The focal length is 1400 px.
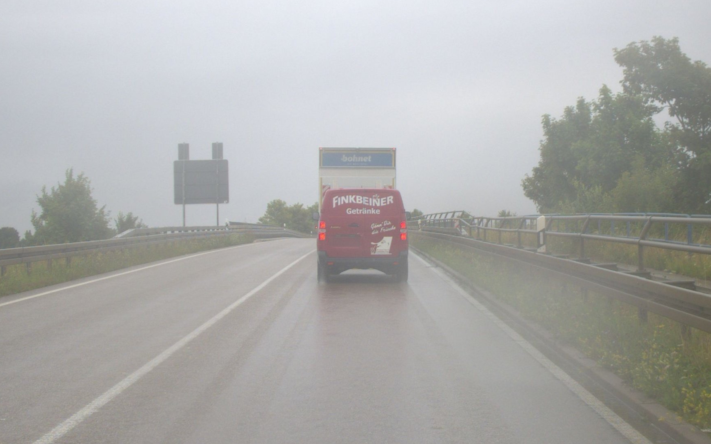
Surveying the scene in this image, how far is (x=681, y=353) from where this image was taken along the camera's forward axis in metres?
11.0

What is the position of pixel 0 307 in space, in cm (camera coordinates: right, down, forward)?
(-515, 123, 2033)

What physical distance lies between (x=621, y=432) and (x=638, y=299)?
476cm

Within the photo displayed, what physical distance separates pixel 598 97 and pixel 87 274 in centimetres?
3720

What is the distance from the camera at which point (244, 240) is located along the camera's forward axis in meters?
64.4

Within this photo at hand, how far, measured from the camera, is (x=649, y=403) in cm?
1024

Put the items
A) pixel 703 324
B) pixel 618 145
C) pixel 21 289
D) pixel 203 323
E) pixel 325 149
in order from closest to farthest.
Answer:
pixel 703 324
pixel 203 323
pixel 21 289
pixel 325 149
pixel 618 145

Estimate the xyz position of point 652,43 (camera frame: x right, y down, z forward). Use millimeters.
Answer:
(8092, -4846, 38051)

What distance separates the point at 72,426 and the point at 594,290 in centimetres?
1081

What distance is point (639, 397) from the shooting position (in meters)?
10.7

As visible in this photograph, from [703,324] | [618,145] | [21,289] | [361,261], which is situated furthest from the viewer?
[618,145]

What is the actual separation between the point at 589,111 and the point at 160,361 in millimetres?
50709

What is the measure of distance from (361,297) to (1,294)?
7.51m

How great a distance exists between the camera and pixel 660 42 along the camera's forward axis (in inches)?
1495

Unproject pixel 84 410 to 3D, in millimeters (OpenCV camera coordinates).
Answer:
(-1992, 1375, 10299)

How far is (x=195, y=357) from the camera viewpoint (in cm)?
1396

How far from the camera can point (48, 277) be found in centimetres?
2768

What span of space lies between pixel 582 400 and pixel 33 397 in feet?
14.1

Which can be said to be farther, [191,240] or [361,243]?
[191,240]

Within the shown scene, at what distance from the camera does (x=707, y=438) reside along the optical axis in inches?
332

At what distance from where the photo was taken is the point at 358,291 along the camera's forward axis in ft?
81.3

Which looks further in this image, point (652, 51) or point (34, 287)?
point (652, 51)

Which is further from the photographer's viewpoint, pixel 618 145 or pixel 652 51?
pixel 618 145
